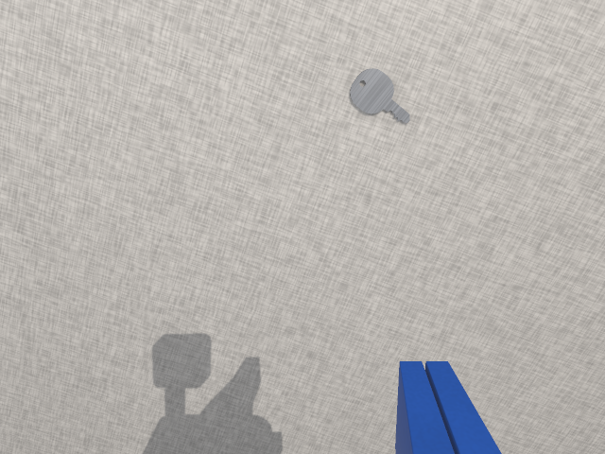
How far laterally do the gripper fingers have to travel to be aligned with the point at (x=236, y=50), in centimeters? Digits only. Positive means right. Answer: -8
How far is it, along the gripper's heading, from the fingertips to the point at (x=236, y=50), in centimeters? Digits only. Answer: 23
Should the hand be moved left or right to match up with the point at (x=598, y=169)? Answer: right
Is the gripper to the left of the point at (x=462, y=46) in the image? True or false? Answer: True.
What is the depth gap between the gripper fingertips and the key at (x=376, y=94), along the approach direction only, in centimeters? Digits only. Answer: 23
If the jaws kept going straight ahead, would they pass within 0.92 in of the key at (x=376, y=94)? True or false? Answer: False.
